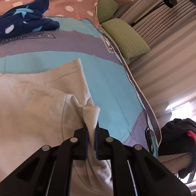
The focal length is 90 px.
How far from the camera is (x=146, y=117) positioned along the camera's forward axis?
1.406 feet

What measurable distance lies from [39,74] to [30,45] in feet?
0.353

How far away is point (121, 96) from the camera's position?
0.288 m

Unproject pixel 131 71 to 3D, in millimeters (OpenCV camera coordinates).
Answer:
(411, -321, 1066)

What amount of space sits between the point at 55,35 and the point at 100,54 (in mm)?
173

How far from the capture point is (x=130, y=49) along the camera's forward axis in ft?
2.282

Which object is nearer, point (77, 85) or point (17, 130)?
point (17, 130)

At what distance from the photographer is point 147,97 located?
3.333 feet

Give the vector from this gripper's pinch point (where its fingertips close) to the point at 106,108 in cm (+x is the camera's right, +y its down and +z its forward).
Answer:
(2.8, -1.2, 7.4)

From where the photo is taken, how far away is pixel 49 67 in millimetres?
152

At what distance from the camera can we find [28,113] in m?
0.088

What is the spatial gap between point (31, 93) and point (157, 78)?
43.11 inches

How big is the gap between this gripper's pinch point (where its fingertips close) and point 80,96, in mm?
42

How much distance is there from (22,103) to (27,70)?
2.69 inches

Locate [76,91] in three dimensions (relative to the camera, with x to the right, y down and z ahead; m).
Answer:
(-0.032, -0.010, 0.133)

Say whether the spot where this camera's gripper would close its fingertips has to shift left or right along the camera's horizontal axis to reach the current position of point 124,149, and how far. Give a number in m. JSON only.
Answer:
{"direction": "right", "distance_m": 0.032}

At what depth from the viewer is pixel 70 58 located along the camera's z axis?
19.7cm

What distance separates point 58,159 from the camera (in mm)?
49

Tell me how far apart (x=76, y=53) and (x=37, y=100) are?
169mm

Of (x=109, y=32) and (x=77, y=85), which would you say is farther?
(x=109, y=32)

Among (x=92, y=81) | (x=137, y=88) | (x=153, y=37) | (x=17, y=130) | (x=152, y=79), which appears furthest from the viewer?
(x=152, y=79)

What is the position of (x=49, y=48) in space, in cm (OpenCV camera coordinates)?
(-11.0, -11.7, 17.2)

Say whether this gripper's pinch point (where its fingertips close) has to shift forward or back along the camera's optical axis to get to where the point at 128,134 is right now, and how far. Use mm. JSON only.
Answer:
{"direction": "forward", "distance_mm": 87}

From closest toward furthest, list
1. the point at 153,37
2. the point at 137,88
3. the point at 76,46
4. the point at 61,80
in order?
the point at 61,80
the point at 76,46
the point at 137,88
the point at 153,37

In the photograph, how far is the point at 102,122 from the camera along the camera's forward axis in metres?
0.180

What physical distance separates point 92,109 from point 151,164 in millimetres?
91

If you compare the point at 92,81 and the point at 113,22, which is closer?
the point at 92,81
